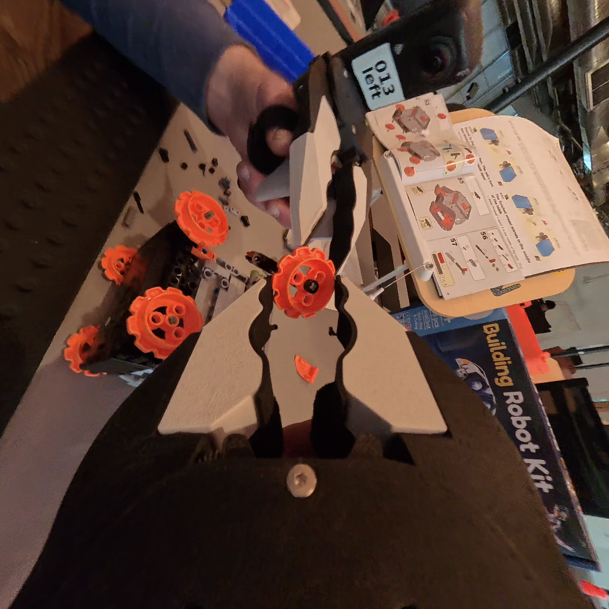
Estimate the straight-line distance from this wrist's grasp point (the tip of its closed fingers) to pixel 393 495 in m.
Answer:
0.118

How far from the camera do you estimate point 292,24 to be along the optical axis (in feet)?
3.043

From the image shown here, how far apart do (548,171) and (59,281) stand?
0.664 metres

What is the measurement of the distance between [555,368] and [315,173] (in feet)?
7.269

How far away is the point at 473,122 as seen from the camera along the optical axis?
1.417 ft

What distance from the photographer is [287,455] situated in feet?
0.937

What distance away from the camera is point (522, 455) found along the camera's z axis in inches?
11.35

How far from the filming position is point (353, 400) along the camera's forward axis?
0.229 feet

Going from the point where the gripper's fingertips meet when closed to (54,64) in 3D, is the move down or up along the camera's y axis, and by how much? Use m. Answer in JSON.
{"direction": "up", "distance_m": 0.215}

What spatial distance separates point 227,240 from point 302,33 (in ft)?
3.704

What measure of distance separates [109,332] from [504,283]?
1.506 ft

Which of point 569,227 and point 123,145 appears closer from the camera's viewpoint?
point 123,145

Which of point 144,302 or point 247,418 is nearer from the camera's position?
point 247,418

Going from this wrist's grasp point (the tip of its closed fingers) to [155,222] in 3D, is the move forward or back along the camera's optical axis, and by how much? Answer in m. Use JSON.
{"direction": "forward", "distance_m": 0.133}

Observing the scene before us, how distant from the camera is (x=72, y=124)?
0.780 feet

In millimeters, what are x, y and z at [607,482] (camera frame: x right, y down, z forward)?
(996, 586, 839)

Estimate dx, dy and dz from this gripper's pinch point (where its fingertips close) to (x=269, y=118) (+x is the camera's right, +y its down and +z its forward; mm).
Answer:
(-23, -104, 11)

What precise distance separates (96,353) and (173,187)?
234 mm

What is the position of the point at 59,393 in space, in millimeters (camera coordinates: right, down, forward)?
(-181, 66, 189)

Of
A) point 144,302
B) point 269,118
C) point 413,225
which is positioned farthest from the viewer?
point 413,225

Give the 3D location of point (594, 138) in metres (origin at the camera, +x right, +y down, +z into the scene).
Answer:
(5.067, -2.892, 4.458)

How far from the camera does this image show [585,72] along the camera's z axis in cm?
373.3

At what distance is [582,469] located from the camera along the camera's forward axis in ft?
2.911

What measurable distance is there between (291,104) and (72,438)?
288 mm

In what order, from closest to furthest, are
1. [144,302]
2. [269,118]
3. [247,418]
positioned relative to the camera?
[247,418], [144,302], [269,118]

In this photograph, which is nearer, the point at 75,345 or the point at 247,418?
the point at 247,418

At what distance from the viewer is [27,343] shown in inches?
6.86
